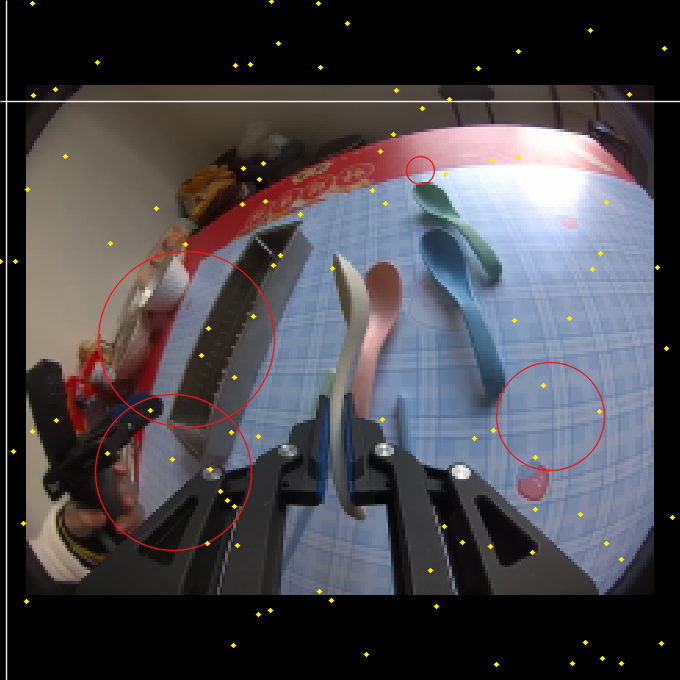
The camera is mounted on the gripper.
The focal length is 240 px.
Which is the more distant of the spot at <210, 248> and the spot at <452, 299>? the spot at <210, 248>
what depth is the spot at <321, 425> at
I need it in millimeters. 90 mm
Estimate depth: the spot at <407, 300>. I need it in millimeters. 203 mm
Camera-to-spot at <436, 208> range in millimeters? 219 mm
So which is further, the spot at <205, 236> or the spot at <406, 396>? the spot at <205, 236>
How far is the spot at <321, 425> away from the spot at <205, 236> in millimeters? 720 mm
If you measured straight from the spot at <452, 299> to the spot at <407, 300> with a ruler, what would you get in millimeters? 39 mm
